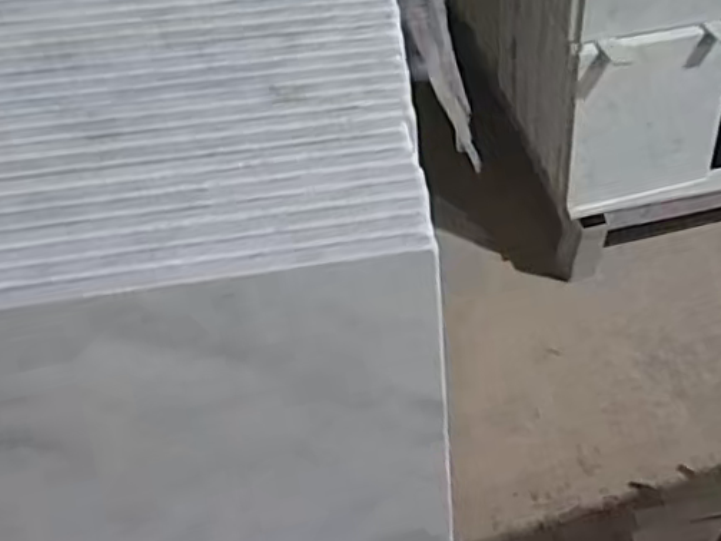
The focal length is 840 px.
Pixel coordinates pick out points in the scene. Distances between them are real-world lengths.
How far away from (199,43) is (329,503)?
23.8 cm

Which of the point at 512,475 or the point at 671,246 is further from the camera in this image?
the point at 671,246

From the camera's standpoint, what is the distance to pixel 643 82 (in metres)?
1.415

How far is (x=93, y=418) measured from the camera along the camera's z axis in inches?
14.71

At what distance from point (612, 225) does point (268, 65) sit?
4.064 ft

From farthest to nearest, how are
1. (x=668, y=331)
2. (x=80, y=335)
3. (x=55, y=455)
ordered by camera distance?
(x=668, y=331) → (x=55, y=455) → (x=80, y=335)

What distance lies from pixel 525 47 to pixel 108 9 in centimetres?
120.8

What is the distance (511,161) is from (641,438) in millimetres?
678

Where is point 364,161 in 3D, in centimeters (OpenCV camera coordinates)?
(0.3, -4.7, 37.5)

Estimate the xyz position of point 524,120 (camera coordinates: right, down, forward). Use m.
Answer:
(0.325, -0.291, 1.653)

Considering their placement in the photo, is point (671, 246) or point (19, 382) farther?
point (671, 246)

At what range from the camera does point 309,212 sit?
355 millimetres

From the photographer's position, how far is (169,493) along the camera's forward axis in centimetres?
40.9

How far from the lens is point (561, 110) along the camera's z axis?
1.455m

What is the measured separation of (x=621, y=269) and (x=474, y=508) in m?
0.544

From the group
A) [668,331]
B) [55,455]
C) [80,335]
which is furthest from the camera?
[668,331]

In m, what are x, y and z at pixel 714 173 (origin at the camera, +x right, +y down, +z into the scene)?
(0.678, -0.184, 1.562)

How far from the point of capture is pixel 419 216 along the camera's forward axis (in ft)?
1.146

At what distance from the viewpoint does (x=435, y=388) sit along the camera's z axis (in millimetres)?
386

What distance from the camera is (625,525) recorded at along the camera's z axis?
1306 millimetres

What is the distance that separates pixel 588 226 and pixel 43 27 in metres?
1.232

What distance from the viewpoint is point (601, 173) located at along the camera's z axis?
1.483 metres
